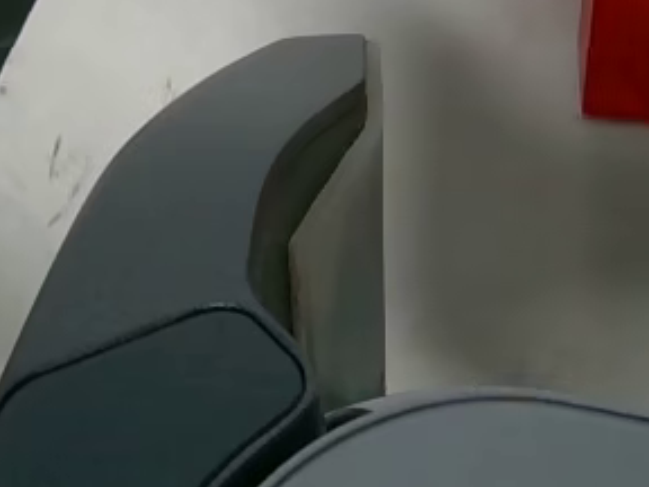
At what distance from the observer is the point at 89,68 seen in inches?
8.82

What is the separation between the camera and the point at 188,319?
0.076 m

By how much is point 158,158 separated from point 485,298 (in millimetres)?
162

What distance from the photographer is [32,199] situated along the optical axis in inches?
9.97

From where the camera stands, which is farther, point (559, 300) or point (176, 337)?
point (559, 300)

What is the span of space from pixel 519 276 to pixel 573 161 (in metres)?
0.038

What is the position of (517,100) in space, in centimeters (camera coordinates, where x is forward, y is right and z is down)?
(20.4, 4.5, -3.4)

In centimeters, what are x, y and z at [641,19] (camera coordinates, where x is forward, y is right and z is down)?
(15.2, 5.6, -4.0)

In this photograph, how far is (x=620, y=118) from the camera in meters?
0.164

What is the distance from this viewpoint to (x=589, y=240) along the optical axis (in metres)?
0.223

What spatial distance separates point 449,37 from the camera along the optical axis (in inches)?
7.82

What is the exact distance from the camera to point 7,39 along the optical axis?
0.224 metres

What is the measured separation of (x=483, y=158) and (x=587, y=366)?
0.072m

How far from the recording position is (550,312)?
239 millimetres

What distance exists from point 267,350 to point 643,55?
112 mm

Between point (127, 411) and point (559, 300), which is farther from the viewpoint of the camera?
point (559, 300)

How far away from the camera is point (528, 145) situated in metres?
0.211

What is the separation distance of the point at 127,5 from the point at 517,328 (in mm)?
134

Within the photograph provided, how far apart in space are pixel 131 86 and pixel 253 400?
17.0cm

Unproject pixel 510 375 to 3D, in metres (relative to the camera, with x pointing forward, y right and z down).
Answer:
(0.255, 0.053, 0.037)

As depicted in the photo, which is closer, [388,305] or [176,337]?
[176,337]
